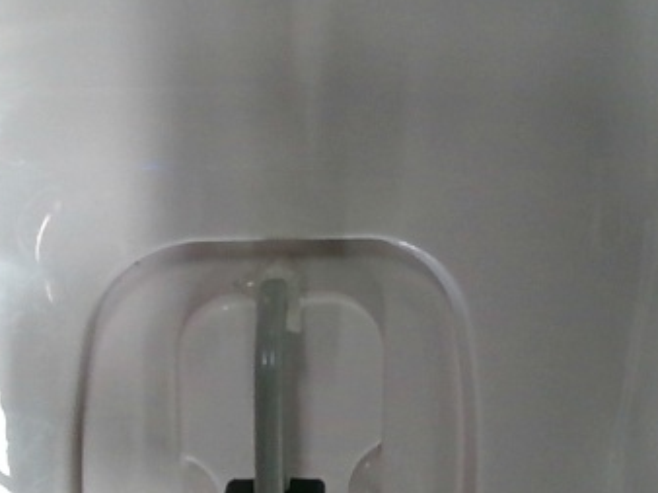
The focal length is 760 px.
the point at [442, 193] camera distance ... 0.206 m
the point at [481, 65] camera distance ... 0.202 m
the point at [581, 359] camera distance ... 0.217 m
